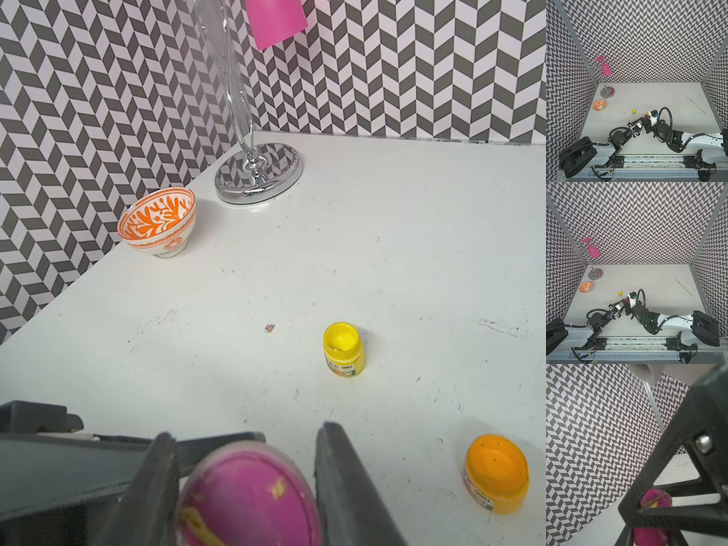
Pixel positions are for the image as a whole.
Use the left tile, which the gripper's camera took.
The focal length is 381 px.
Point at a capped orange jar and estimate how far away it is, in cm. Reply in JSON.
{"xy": [498, 473], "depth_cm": 23.0}
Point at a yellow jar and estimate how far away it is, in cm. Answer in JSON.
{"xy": [344, 351], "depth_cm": 31.7}
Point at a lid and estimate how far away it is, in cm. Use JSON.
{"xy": [248, 509], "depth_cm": 8.5}
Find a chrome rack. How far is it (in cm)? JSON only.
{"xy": [256, 168], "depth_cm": 62.1}
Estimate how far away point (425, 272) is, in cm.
39.9
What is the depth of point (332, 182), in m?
0.577
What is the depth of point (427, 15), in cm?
49.2
